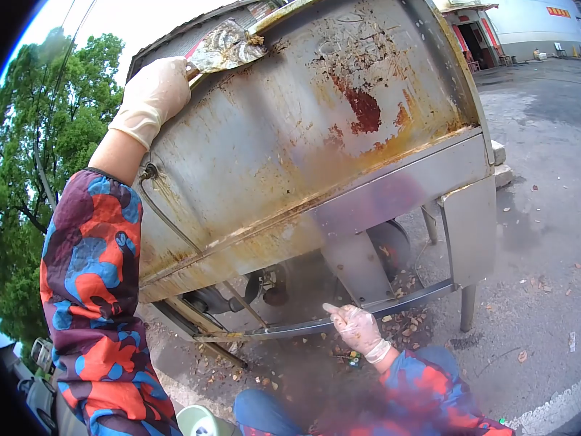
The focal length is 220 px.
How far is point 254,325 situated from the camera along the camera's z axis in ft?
4.592

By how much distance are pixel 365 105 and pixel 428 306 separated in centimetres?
93.7

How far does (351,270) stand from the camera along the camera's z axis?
1.487 feet

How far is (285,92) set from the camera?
0.326 metres

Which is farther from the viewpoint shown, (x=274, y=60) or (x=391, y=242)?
(x=391, y=242)

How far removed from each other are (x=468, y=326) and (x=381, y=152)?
2.497 feet

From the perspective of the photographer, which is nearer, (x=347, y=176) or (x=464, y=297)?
(x=347, y=176)

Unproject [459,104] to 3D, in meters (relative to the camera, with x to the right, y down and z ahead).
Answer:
(0.283, -0.197, 0.260)

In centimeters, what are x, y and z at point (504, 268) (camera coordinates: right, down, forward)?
(100.6, 24.7, 66.1)

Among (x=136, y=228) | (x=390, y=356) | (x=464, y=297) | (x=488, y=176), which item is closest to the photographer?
(x=136, y=228)

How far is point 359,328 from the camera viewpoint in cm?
37.0

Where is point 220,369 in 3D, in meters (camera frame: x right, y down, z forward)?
(-0.495, 1.004, 1.174)

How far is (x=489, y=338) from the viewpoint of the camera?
0.500 meters

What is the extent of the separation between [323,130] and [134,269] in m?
0.339

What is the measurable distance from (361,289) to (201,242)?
41.8cm

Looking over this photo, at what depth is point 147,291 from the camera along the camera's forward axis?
70.6 cm

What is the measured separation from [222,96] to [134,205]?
0.874ft

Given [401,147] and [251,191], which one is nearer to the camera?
[401,147]

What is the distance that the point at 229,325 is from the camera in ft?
5.007

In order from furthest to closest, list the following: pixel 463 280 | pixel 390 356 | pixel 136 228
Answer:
pixel 463 280, pixel 390 356, pixel 136 228

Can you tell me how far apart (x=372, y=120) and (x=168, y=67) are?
0.311 metres

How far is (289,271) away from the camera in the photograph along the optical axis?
49.57 inches

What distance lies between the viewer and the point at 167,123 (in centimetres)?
39.0
